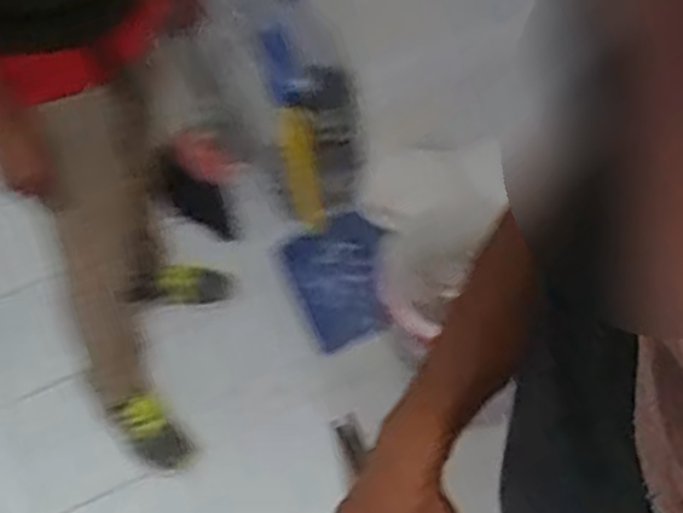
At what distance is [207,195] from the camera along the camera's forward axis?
1.98 metres

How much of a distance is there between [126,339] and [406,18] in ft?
2.93

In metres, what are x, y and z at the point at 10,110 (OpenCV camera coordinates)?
(-0.453, -0.199, 1.150)

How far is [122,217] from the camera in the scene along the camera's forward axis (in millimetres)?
1684

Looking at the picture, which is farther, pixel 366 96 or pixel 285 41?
pixel 366 96

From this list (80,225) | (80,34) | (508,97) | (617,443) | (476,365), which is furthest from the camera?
(508,97)

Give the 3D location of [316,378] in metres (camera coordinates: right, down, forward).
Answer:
(-0.053, 0.254, 1.768)

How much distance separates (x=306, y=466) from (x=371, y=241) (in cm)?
50.9

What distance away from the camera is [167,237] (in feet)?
6.20

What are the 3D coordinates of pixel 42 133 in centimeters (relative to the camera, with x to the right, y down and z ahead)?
(-42.1, -17.3, 118.5)

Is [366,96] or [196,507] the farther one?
[366,96]

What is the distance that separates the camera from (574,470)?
39.0 cm

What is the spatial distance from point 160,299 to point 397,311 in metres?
0.59

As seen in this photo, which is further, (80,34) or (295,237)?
(295,237)

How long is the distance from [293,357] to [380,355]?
184mm

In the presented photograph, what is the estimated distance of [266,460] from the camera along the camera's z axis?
169.3 cm

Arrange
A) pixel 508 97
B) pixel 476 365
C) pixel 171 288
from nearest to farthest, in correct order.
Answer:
pixel 476 365
pixel 171 288
pixel 508 97

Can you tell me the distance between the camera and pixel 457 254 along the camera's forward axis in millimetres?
1489

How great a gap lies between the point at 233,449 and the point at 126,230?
49.0cm

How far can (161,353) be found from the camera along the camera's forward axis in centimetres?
172.6

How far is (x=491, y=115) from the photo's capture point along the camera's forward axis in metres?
2.09

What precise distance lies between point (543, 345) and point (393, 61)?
1.33 meters

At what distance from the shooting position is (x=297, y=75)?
168.4 cm
